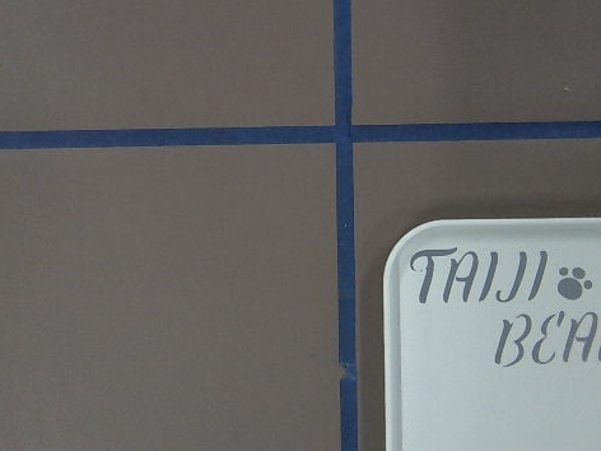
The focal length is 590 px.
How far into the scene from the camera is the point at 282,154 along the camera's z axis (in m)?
0.339

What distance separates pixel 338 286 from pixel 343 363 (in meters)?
0.045

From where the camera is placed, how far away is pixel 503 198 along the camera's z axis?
344mm

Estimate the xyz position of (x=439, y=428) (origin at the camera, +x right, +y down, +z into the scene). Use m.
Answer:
(0.080, 0.117, 0.349)

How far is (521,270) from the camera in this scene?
0.345 meters

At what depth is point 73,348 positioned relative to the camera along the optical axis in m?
0.342

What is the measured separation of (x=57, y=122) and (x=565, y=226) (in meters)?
0.296

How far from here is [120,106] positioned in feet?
1.094

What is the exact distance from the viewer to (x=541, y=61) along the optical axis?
340mm

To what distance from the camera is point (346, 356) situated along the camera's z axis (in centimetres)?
34.7

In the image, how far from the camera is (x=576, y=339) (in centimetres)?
34.8

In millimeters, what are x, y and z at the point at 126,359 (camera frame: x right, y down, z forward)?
(-101, 78, 344)

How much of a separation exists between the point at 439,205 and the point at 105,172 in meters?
0.193

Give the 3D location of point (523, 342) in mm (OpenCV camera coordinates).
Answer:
(128, 67, 347)

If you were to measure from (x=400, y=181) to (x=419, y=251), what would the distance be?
41mm

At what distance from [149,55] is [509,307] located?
0.252 m

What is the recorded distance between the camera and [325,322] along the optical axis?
34.6 centimetres

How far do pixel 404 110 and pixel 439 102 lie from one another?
2.1cm
